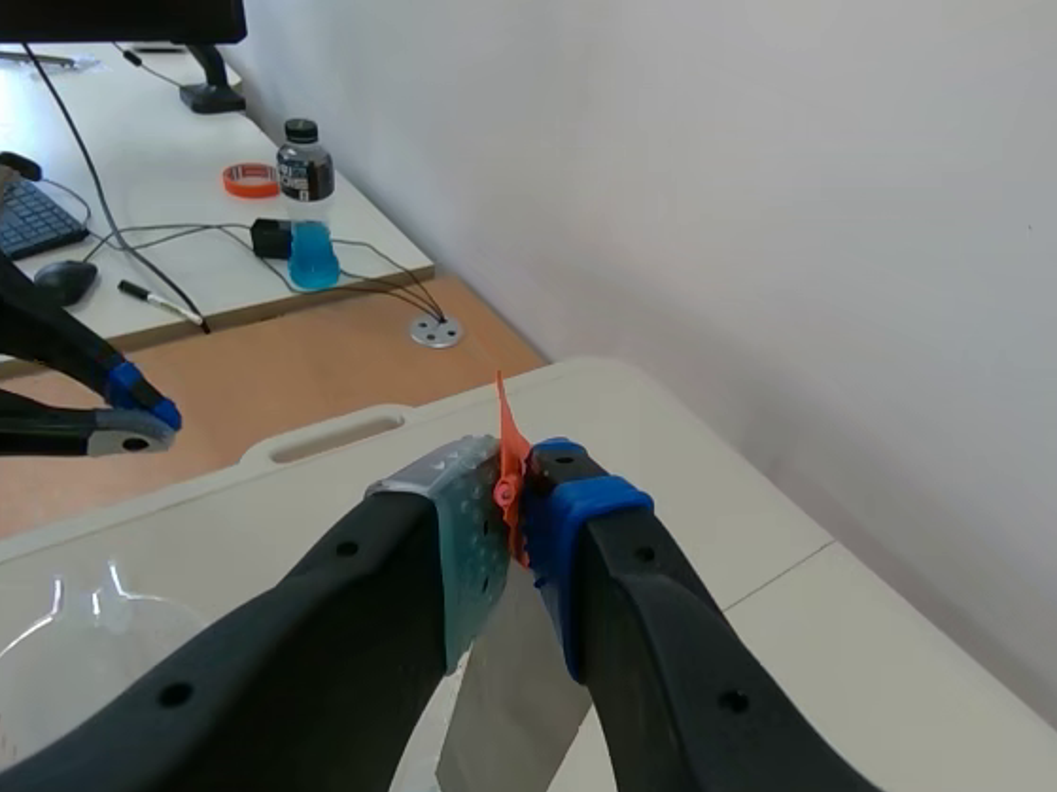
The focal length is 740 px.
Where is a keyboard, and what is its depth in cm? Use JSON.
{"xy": [34, 225], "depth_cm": 100.7}
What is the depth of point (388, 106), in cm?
112.0
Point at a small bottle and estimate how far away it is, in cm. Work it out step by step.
Location: (303, 161)
Edges: (303, 119), (313, 289)
Size in pixels = √((313 - 303)² + (289 - 119)²) = 170 px
Physical size ≈ 22.5 cm
Distance from the camera = focal length · physical size / size in pixels = 740 · 22.5 / 170 = 97.9 cm
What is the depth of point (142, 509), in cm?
46.9
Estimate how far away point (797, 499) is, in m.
0.755
